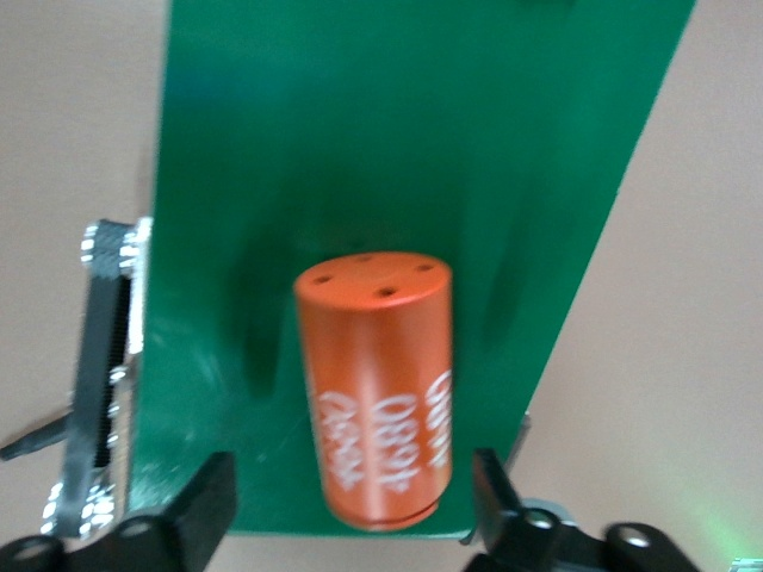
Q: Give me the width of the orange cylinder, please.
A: 0.044 m.
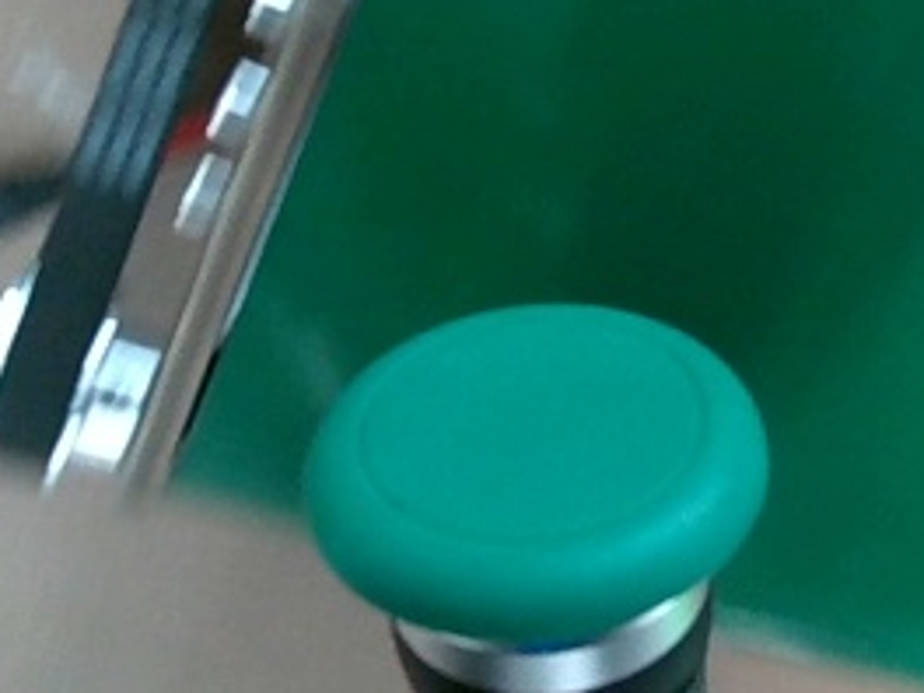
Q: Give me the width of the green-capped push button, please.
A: 0.039 m.
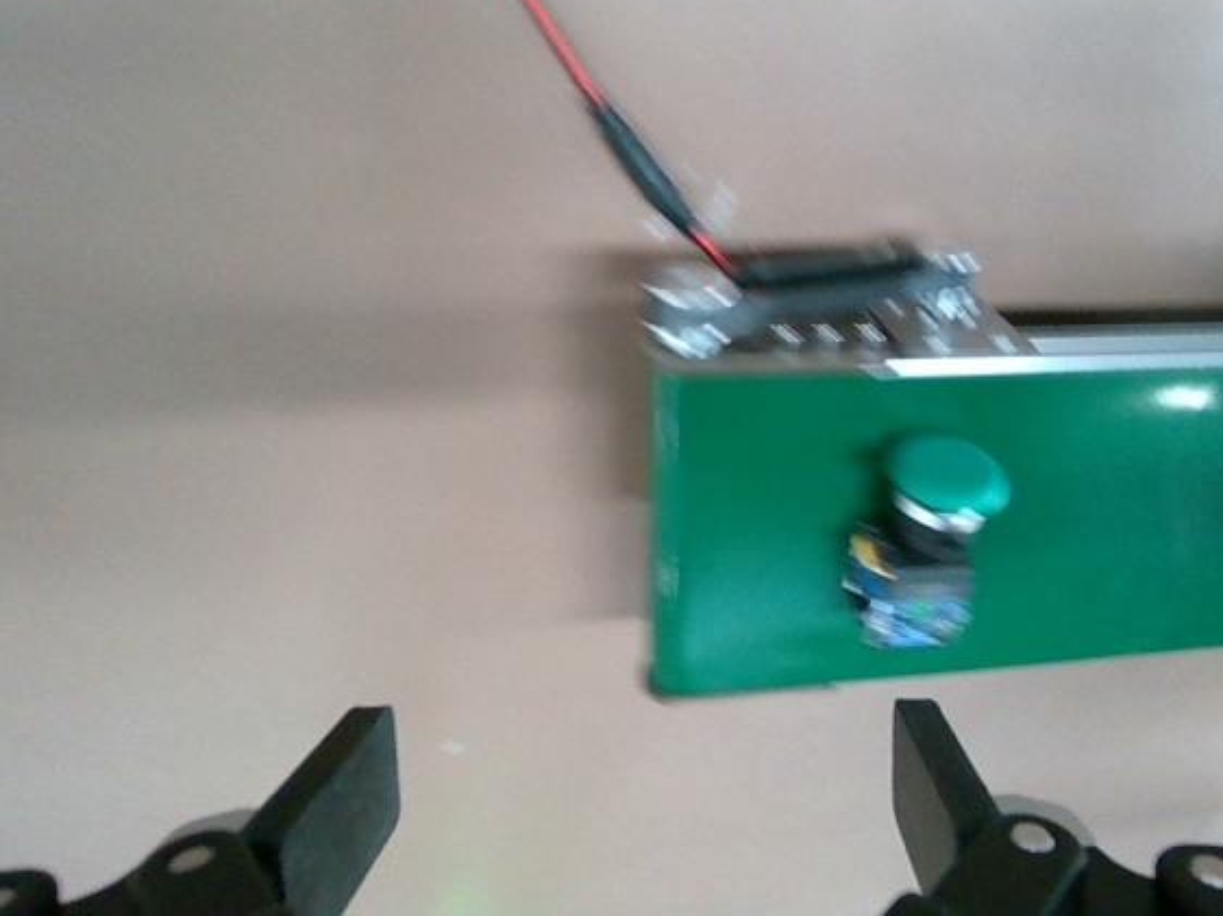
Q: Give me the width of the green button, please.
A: 0.027 m.
